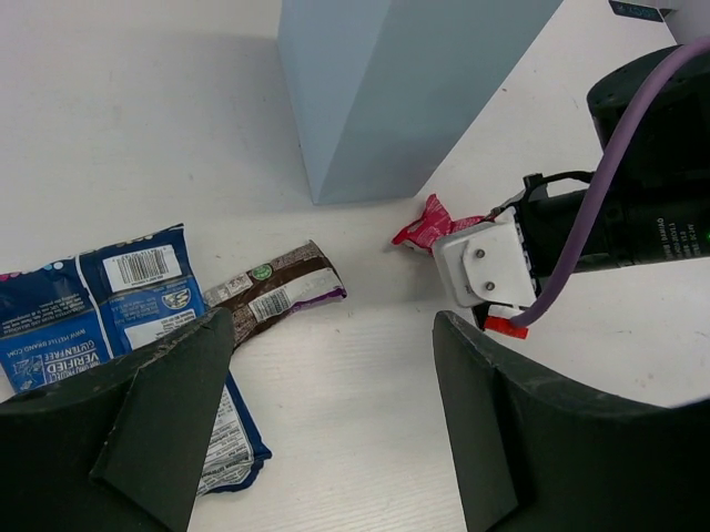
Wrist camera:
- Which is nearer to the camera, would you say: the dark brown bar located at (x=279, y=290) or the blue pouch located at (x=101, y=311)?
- The blue pouch, I think.
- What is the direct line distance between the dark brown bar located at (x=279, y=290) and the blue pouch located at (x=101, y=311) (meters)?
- About 0.128 m apart.
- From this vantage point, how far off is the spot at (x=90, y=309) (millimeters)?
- I'd say 303 mm.
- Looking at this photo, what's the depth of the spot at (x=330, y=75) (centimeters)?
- Approximately 32.4 cm.
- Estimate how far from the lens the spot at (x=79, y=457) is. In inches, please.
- Maybe 2.6 in.
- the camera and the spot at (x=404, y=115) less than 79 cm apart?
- yes
